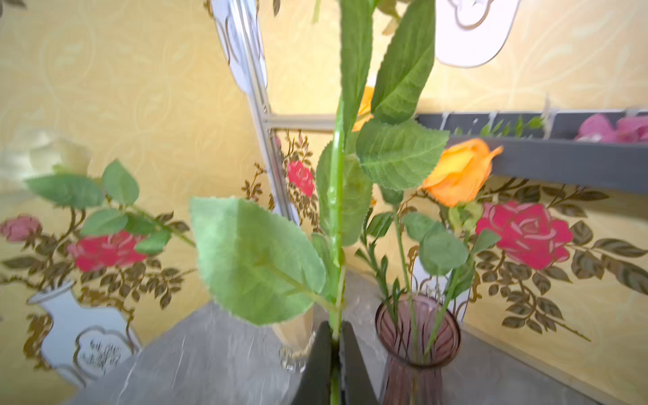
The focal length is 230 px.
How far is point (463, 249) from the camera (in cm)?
22.4
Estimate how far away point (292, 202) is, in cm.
80.2
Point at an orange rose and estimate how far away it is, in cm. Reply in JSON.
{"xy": [460, 174], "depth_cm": 20.7}
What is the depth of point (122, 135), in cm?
48.0
